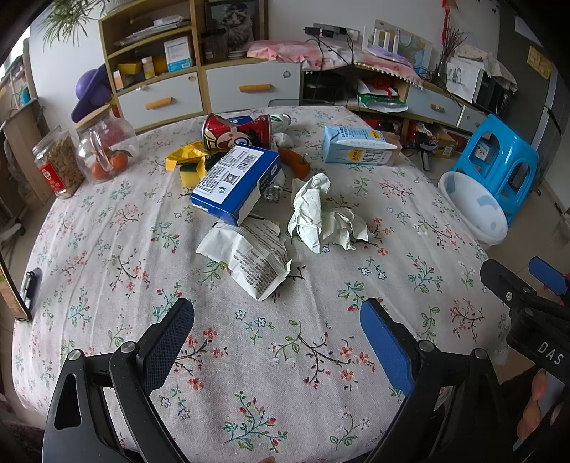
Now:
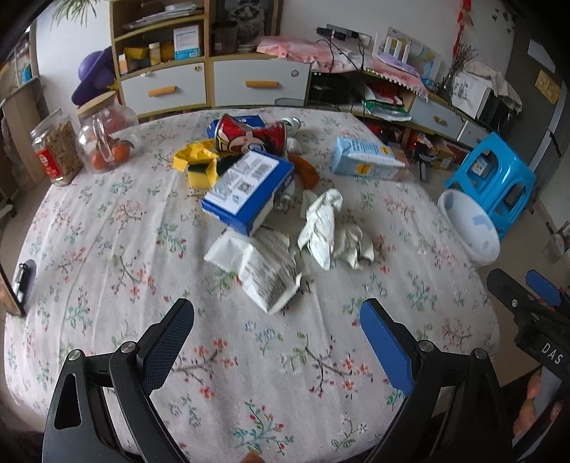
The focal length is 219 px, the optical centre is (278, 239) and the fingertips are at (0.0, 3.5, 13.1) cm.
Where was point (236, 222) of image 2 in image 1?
[223, 212]
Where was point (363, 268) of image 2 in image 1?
[357, 249]
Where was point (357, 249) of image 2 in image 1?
[349, 230]
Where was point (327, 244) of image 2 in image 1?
[315, 226]
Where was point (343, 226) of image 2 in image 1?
[333, 209]
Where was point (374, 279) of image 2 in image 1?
[372, 262]
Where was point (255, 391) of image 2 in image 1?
[246, 383]
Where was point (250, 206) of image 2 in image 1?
[236, 195]
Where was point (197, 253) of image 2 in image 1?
[189, 247]
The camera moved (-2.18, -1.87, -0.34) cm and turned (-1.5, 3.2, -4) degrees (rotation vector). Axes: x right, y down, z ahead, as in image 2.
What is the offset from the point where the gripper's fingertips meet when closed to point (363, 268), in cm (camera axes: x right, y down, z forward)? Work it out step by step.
In image 1: (357, 249)
Lens distortion: too large to triangulate
Estimated depth ≈ 22.1 cm
Right of the camera ≈ 9.1 cm
Down from the camera ≈ 3.1 cm
From the fingertips = (right, down, depth) - fingertips = (9.1, 3.1, 22.1) - (0.0, 3.5, 13.1) = (9.1, -0.4, 9.0) cm
Would the fingertips close on that exact spot? no
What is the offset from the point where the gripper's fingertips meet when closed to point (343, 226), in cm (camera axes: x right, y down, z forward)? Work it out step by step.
In image 1: (333, 209)
Lens distortion: small
Without the rotation = (333, 209) rotated by (1.5, -3.2, 4) degrees = (322, 207)
Disparity in x = 322 - 343 = -21 px
Pixels from centre = 322 - 278 = 44 px
Depth = (focal length · move right - pixels from centre · move ahead) / disparity = (219 · (-2.18) - 44 · (-0.34)) / (-21) = (-477.42 - (-14.96)) / (-21) = -462.46 / (-21) = 22.0 cm
Right of the camera ≈ 6.7 cm
Down from the camera ≈ -1.4 cm
From the fingertips = (right, down, depth) - fingertips = (6.7, -1.4, 22.0) - (0.0, 3.5, 13.1) = (6.7, -4.9, 8.9) cm
Would the fingertips close on that exact spot? no
